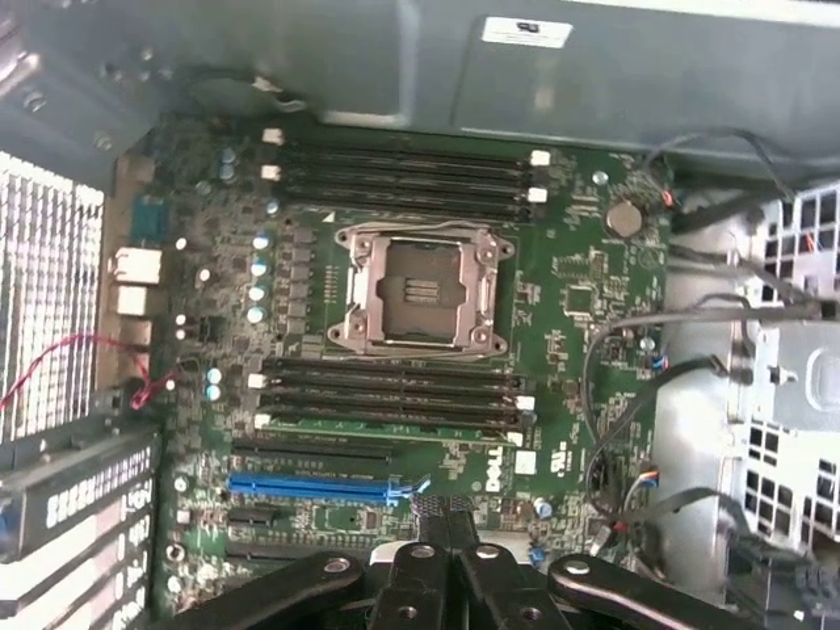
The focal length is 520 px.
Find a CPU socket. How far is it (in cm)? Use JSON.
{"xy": [421, 282], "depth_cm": 29.9}
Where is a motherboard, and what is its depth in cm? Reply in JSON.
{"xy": [389, 295], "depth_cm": 29.6}
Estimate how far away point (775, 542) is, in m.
0.286
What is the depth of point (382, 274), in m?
0.291
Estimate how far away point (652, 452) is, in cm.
32.2
